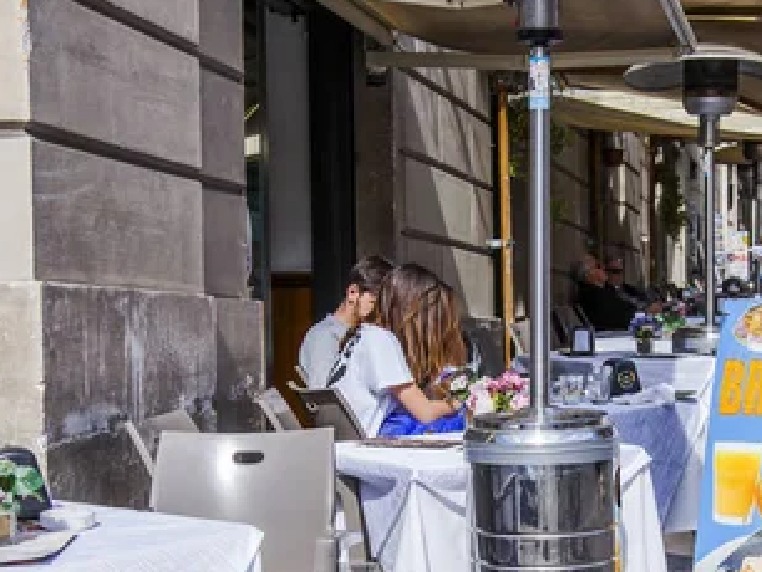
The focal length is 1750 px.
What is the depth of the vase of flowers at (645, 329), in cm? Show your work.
Endpoints: (647, 309), (647, 354)
Real size ≈ 26.7 cm
Apparent size = 354 - 309 = 45 px
Depth = focal length · real size / apparent size = 1750 · 26.7 / 45 = 1038.3 cm
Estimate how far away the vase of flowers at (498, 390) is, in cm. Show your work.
Endpoints: (465, 402), (529, 396)
Real size ≈ 22.6 cm
Apparent size = √((529 - 465)² + (402 - 396)²) = 64 px
Depth = focal length · real size / apparent size = 1750 · 22.6 / 64 = 618.0 cm
